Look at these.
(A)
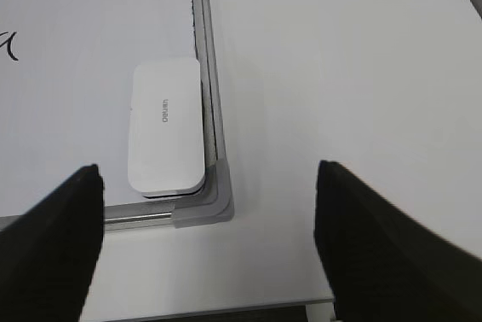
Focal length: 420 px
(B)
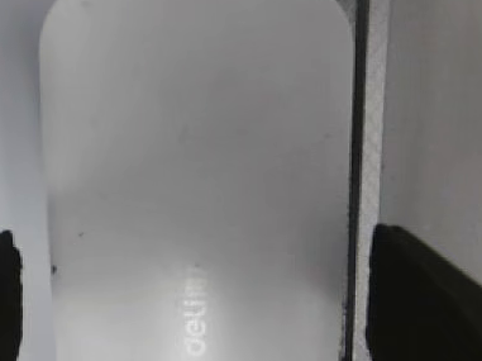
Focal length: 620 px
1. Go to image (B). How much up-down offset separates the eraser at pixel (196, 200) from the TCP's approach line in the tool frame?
Up: 0.007 m.
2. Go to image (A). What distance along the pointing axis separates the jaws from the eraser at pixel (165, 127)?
~0.206 m.
